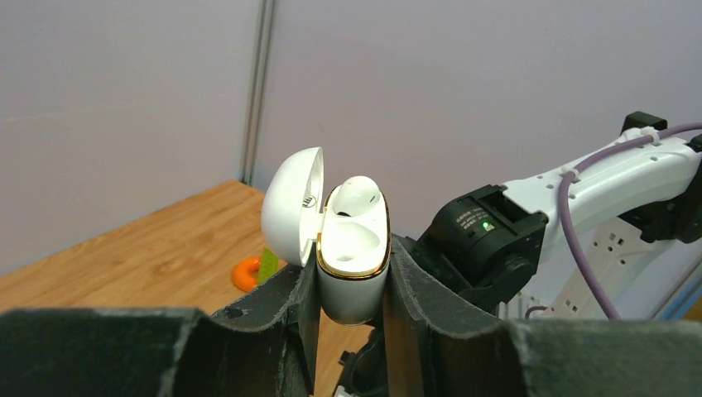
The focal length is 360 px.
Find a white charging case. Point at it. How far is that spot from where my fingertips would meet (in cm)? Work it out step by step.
Where the fingertips would meet: pixel (353, 243), depth ~ 14.9 cm
White charging case: pixel (352, 237), depth ~ 11.0 cm
Forward = object depth - fingertip depth = 11.0 - 14.9 = -3.9 cm
Right of the fingertips ~ 0.0 cm
Down from the fingertips ~ -0.6 cm
Distance = sqrt(forward**2 + right**2 + down**2) = sqrt((-3.9)**2 + 0.0**2 + (-0.6)**2) = 3.9 cm
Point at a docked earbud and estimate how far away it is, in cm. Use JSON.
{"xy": [357, 198], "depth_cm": 12.4}
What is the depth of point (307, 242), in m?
0.106
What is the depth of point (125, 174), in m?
0.666
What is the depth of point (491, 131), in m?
0.738
